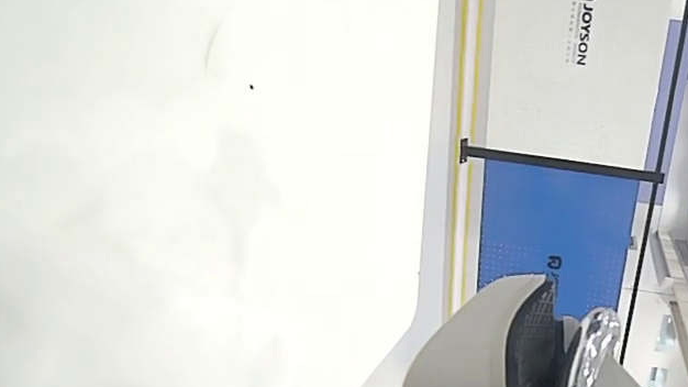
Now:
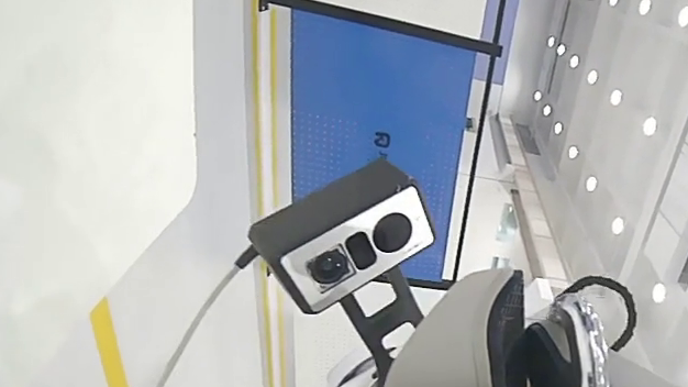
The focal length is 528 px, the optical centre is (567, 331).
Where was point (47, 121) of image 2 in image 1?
[325, 275]
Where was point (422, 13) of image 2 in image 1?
[592, 153]
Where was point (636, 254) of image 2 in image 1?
out of view
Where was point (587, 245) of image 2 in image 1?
out of view
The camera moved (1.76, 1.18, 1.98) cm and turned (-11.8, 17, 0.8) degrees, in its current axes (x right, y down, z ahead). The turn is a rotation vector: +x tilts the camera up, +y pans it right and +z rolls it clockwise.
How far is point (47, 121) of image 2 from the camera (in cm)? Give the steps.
Same point in image 1: (325, 275)
Lens distortion: too large to triangulate
Depth by eye ≈ 29.3 cm
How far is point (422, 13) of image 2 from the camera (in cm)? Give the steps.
Same point in image 1: (592, 153)
Lens distortion: too large to triangulate
Depth by eye ≈ 259.5 cm
